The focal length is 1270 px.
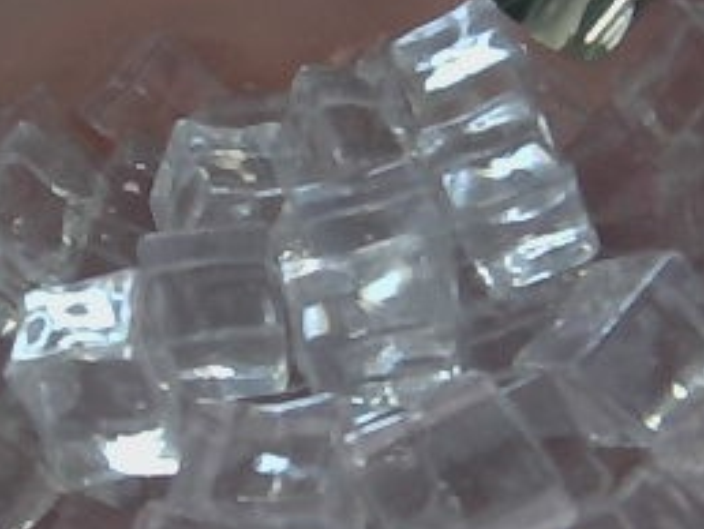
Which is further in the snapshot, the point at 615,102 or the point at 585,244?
the point at 615,102

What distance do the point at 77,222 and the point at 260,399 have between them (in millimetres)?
52

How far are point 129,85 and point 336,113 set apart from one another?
59 mm

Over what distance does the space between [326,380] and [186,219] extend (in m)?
0.041

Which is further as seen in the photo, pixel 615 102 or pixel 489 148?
pixel 615 102

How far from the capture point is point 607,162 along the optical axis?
25.6 centimetres

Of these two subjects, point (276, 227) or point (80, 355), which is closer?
point (80, 355)

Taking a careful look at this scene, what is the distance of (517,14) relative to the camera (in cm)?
22.7

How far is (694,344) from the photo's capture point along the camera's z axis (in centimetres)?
19.3

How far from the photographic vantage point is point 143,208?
0.234 meters

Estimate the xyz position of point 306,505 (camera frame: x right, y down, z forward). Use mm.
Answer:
(-6, 33, 171)

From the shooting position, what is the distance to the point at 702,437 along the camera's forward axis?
17.3 cm

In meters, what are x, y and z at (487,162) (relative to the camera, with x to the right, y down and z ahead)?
(0.022, -0.017, 0.217)

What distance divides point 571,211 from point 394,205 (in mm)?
29

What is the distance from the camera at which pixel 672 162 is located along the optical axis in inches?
9.71

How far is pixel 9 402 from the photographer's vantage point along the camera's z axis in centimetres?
18.8

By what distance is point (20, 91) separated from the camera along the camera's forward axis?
0.257 meters
